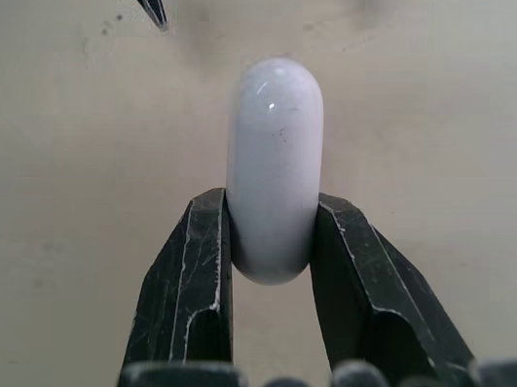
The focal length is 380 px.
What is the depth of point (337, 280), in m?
0.07
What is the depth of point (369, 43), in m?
0.16
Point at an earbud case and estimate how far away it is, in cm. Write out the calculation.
Location: (275, 157)
Opposite edges: (227, 167), (320, 174)
Size in pixels = √((320 − 227)² + (174 − 167)²) = 93 px
Physical size ≈ 2.0 cm
Distance from the camera = focal length × physical size / size in pixels = 380 × 2.0 / 93 = 8.2 cm
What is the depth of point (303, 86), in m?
0.08
